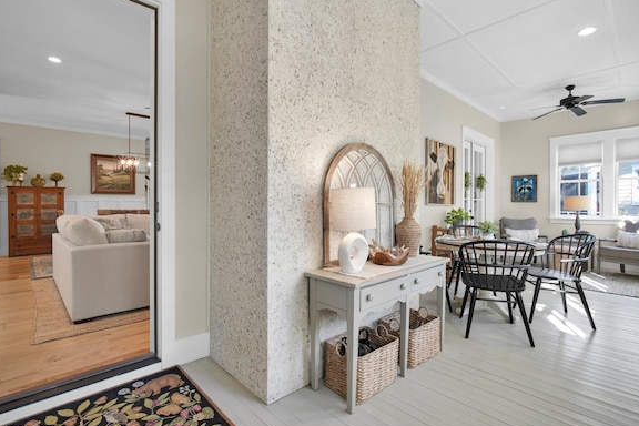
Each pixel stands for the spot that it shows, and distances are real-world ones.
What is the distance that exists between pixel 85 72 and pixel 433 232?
5.35 metres

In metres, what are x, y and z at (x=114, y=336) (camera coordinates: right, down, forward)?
(-1.72, 1.04, 2.55)

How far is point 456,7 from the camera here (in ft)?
10.1

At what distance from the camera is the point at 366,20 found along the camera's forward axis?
7.94 feet

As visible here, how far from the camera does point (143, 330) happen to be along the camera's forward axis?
2.70 m

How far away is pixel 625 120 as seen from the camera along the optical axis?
564cm

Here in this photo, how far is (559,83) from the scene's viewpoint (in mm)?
4911

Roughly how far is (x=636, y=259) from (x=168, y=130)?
21.8 ft

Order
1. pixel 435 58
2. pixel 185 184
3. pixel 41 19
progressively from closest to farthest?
pixel 185 184 → pixel 41 19 → pixel 435 58

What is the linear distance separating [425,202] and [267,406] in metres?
3.55

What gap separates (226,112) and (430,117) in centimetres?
347

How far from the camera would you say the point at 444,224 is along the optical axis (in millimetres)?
4835

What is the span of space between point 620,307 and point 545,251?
50.9 inches

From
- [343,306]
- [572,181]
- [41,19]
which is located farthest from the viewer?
[572,181]

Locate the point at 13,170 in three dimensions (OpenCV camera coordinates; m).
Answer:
(-6.22, -0.86, 6.16)

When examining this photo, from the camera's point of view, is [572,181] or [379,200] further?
[572,181]

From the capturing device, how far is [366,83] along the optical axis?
94.8 inches

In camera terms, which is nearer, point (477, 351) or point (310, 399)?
point (310, 399)

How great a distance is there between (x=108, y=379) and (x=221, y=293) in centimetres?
80

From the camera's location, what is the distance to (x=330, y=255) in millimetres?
2044

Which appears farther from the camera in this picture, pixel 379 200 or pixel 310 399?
pixel 379 200

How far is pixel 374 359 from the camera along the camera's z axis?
1.82 meters

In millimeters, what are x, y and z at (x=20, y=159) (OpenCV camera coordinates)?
(-6367, -1140, 6450)
